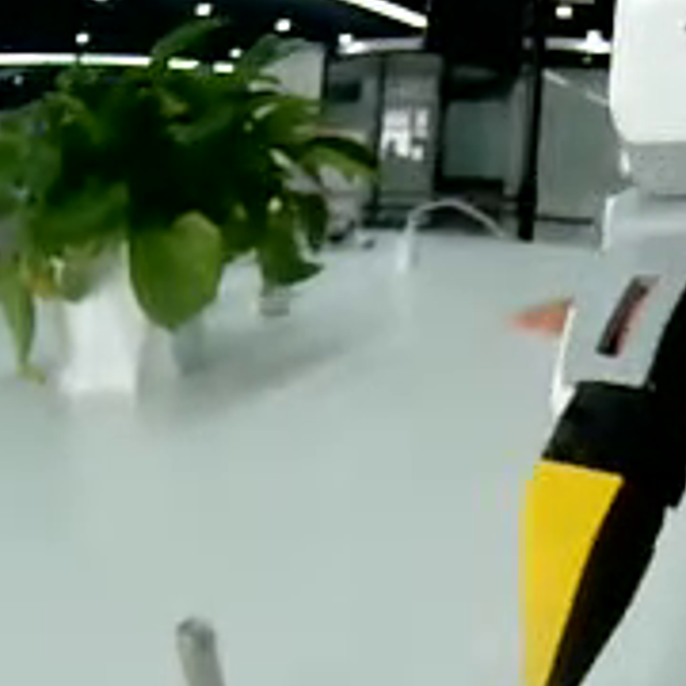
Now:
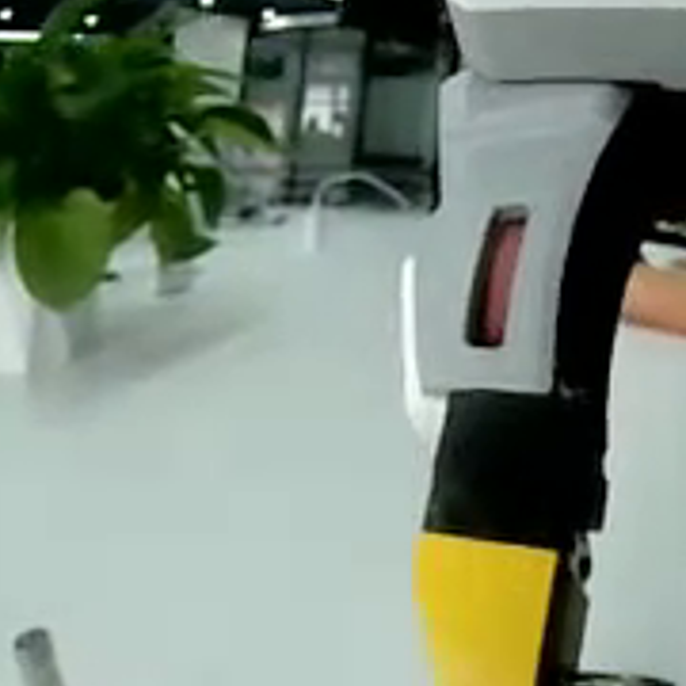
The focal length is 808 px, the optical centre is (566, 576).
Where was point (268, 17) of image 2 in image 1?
[346, 41]
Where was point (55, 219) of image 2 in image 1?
[166, 240]
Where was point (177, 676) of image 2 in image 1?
[311, 669]
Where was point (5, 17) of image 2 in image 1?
[83, 40]
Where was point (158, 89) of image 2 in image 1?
[263, 119]
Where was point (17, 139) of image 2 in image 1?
[118, 162]
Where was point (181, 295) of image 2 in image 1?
[282, 316]
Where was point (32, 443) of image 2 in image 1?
[149, 454]
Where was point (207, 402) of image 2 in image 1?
[319, 419]
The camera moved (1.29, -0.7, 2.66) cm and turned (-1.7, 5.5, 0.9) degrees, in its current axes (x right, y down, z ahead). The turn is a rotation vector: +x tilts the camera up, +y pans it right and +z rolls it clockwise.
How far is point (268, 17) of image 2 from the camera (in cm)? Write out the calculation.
In image 1: (346, 41)
Lens distortion: too large to triangulate
Depth by eye ≈ 472.3 cm
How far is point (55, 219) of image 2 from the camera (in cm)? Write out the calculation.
In image 1: (166, 240)
Lens distortion: too large to triangulate
Depth by eye ≈ 43.0 cm
